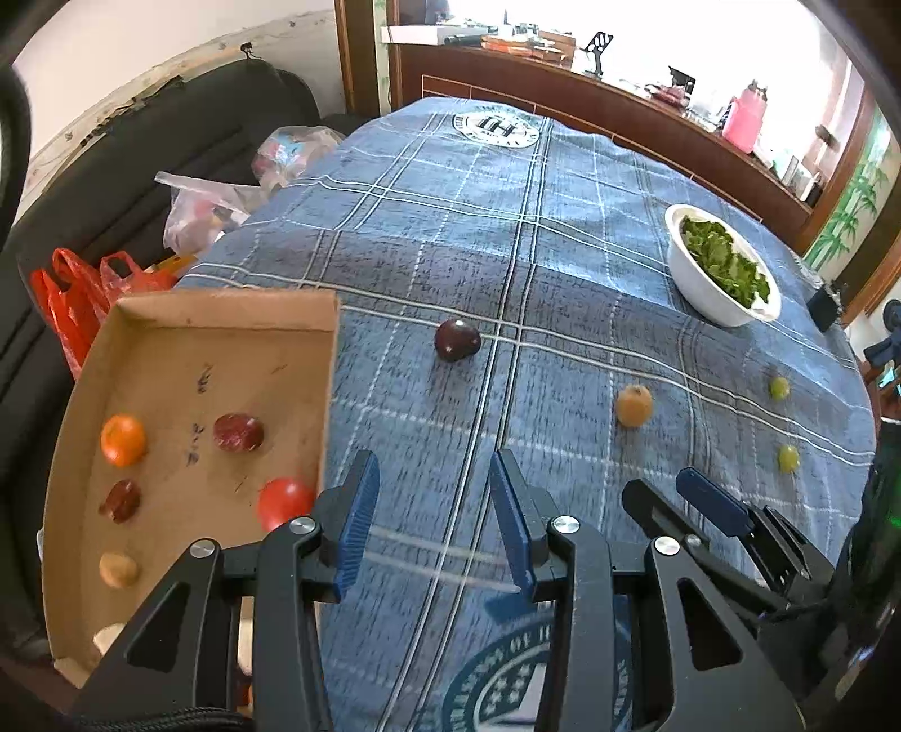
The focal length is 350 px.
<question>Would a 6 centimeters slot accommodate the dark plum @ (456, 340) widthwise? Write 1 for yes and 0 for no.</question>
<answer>1</answer>
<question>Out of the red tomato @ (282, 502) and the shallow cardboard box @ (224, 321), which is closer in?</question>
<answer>It's the red tomato.</answer>
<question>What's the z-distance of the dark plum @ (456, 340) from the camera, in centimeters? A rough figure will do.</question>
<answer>21 centimeters or so.</answer>
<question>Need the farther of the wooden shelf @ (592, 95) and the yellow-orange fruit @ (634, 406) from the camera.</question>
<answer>I'd go with the wooden shelf.</answer>
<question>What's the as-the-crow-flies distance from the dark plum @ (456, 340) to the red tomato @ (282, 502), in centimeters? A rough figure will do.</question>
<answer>Approximately 14 centimeters.</answer>
